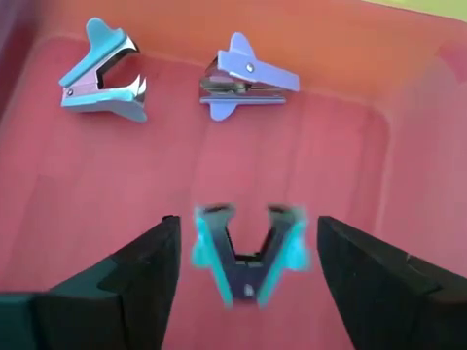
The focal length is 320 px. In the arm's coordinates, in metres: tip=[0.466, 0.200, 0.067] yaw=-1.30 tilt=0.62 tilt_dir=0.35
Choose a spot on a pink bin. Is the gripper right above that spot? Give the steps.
Pink bin: pixel (435, 146)
Going straight down, the gripper lands at: (249, 246)
Gap right in the image ~ 0.089 m
Gap up in the image ~ 0.043 m
Image right, in the arm's axes = (cos(yaw), sin(yaw)) = (cos(-1.30), sin(-1.30)) = (0.267, -0.964)
Image up, in the arm's axes = (-sin(yaw), cos(yaw)) = (0.964, 0.267)
Move = gap right * image right + gap up * image up = 0.089 * (0.267, -0.964) + 0.043 * (0.964, 0.267) = (0.065, -0.074) m
New position = tip + move = (0.466, 0.200) + (0.065, -0.074) = (0.531, 0.126) m
Distance to move = sqrt(0.065**2 + (-0.074)**2) = 0.098 m
Lined up (within 0.02 m)? 0.098 >= 0.02, so no
